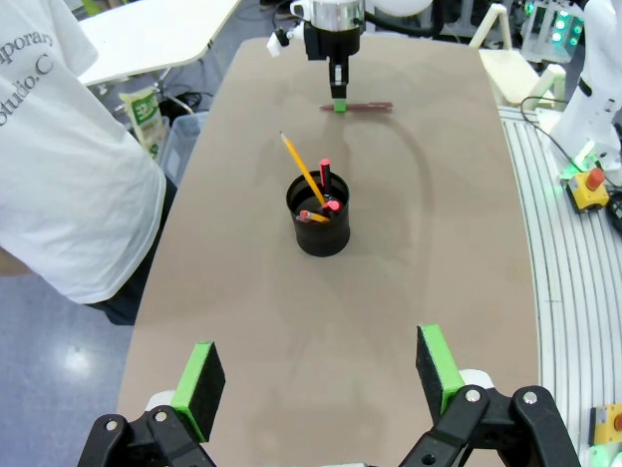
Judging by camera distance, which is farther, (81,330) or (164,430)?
(81,330)

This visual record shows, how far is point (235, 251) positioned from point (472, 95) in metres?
0.572

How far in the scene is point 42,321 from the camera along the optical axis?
156.0cm

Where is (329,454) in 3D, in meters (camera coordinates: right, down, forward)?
(0.023, 0.278, 0.397)

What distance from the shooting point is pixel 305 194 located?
50.0 cm

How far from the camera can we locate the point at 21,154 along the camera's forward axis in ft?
1.327

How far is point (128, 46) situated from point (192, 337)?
981 millimetres

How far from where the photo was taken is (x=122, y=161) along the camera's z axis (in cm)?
60.8

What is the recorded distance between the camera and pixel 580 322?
0.551 metres

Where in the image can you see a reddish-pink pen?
(368, 106)

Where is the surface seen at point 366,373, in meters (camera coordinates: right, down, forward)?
(0.072, 0.183, 0.444)

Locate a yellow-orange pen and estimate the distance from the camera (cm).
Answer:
(303, 170), 46.0 cm

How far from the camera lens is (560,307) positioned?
1.881 ft

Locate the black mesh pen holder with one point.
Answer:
(320, 230)

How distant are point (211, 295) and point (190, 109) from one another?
1720 millimetres

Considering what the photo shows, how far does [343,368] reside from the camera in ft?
1.482

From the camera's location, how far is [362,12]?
499 millimetres

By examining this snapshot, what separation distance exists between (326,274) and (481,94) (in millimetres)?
519

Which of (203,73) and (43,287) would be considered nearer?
(43,287)

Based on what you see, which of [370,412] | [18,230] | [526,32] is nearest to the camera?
[370,412]
